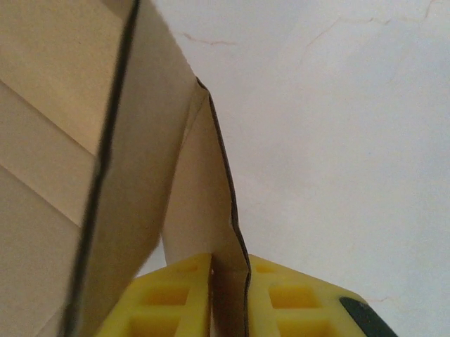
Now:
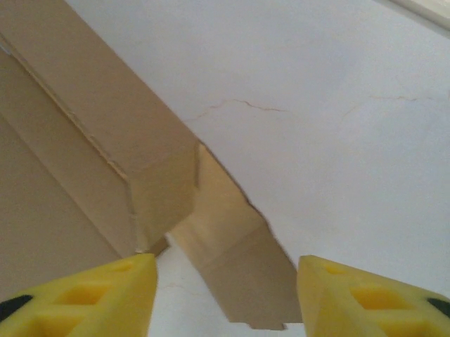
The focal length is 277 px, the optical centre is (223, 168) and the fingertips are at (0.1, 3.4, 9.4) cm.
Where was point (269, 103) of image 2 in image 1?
[217, 34]
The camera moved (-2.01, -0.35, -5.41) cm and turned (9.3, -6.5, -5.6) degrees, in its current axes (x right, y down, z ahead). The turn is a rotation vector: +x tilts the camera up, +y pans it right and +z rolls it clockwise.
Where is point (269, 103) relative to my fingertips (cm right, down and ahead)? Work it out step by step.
Match in image 1: (217, 34)
Lens distortion: small, but the parallax is too slight for a reliable depth
Depth by eye ~ 32.3 cm
Right of the camera = (x - centre x) * depth / focal length = (269 - 223) * 32.3 / 277 = 5.4 cm
Down from the camera = (y - centre y) * depth / focal length = (103 - 168) * 32.3 / 277 = -7.6 cm
From the fingertips = (right, down, depth) - fingertips = (5.4, -7.6, 32.3) - (0.1, 3.4, 9.4) = (5.3, -11.0, 22.9) cm
Would closing now pinch that exact spot? no
